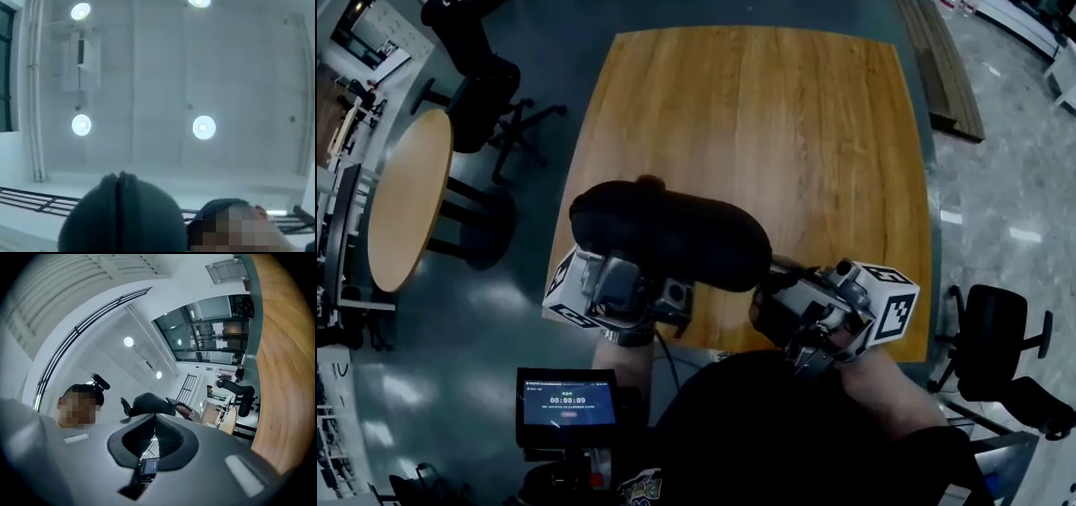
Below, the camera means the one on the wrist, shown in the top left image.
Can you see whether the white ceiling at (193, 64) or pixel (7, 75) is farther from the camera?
Seen from the camera, of the white ceiling at (193, 64) and pixel (7, 75) the further one is the white ceiling at (193, 64).
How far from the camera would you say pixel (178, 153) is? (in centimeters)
Pixel (178, 153) lies at roughly 430.2 cm from the camera.
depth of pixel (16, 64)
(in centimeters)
Pixel (16, 64) sits 285.1 cm from the camera.
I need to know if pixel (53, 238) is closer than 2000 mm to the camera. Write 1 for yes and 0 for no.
1
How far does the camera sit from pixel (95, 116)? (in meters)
Measured from the camera, pixel (95, 116) is 4.080 m away.
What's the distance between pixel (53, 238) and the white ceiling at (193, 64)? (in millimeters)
Straight-line distance, pixel (53, 238) to the white ceiling at (193, 64): 4537 mm.
